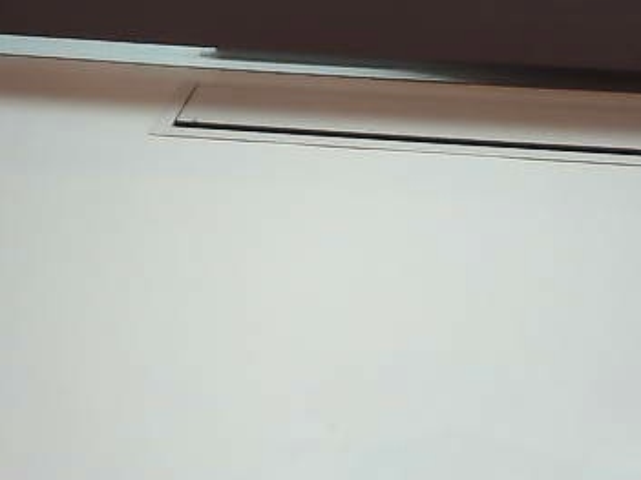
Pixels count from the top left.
> From the camera, how far is the surface at x=139, y=272? (in centimetres)
43.4 centimetres
> Work out which of the surface at x=4, y=448 and the surface at x=503, y=64 is closer to the camera.
the surface at x=4, y=448
> How far back from the lens is the surface at x=519, y=179? (in centimetres)
55.3 centimetres
> How far away does the surface at x=285, y=177 sit from the point where this was shot? (in centimetres)
54.3 centimetres
> is the surface at x=457, y=291 more distant from the lens than the surface at x=402, y=135
no
> How far does the surface at x=4, y=448 sit from the surface at x=519, y=179? (in centimetres)
36.6 centimetres
